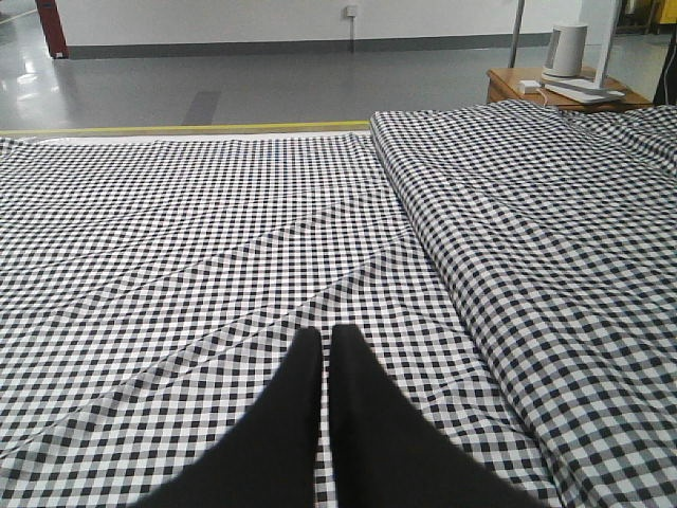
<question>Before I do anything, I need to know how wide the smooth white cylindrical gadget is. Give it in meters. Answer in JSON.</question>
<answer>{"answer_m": 0.11}</answer>
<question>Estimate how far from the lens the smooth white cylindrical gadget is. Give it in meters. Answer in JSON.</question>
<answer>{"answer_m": 1.81}</answer>
